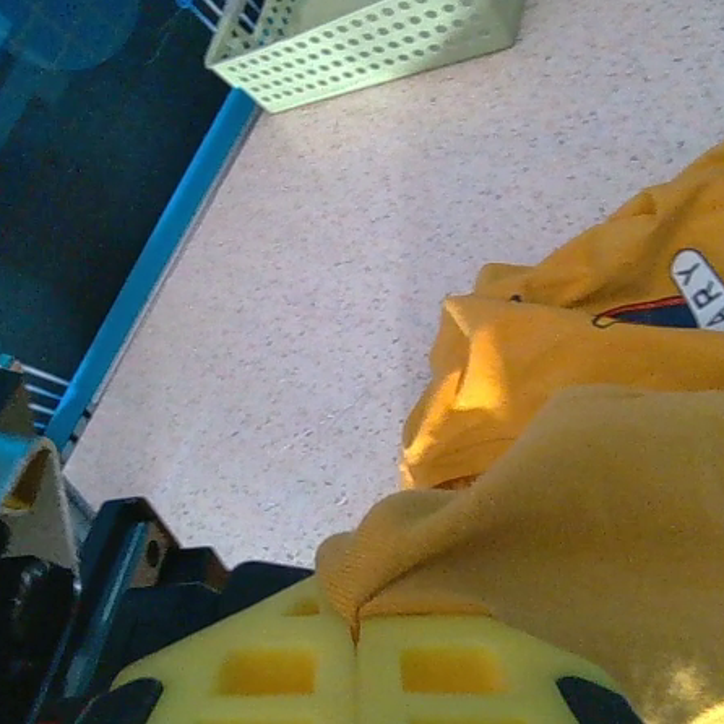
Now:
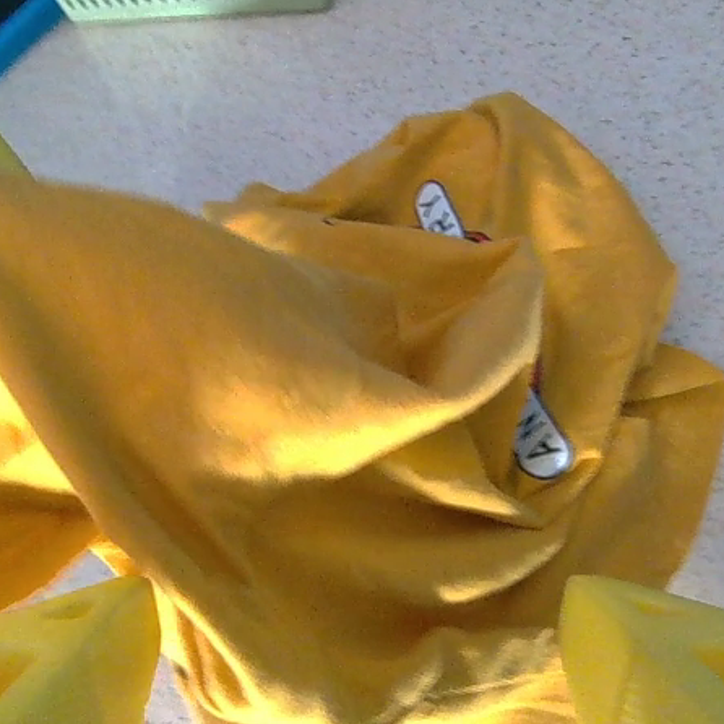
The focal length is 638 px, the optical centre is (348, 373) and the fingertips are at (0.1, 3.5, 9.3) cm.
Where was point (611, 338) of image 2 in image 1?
out of view
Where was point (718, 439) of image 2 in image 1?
out of view
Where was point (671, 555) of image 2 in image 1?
out of view
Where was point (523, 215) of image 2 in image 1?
out of view
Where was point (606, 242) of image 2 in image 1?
out of view
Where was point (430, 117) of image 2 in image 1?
[676, 184]
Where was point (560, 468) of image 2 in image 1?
out of view
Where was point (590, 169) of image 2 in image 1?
out of view
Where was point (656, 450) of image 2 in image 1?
out of view
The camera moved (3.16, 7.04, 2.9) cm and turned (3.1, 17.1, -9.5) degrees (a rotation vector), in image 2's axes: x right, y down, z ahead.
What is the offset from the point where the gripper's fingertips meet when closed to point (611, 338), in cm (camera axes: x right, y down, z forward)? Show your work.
In image 1: out of view, so can't triangulate
Estimated depth ≈ 24.8 cm
Right of the camera = (x − centre x) × depth ÷ focal length = (611 − 348) × 24.8 ÷ 638 = 10.2 cm
Down from the camera = (y − centre y) × depth ÷ focal length = (338 − 373) × 24.8 ÷ 638 = -1.4 cm
From the fingertips = (right, down, depth) − fingertips = (10.2, -1.4, 24.8) − (0.1, 3.5, 9.3) = (10.1, -4.9, 15.5) cm
Between the fingers? no
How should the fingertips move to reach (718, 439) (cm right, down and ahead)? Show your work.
In image 1: out of view, so can't triangulate
Estimated depth ≈ 26.6 cm
Right of the camera ≈ 15.6 cm
Down from the camera ≈ 2.8 cm
From the fingertips = (right, down, depth) − fingertips = (15.6, 2.8, 26.6) − (0.1, 3.5, 9.3) = (15.5, -0.7, 17.3) cm
Between the fingers? no
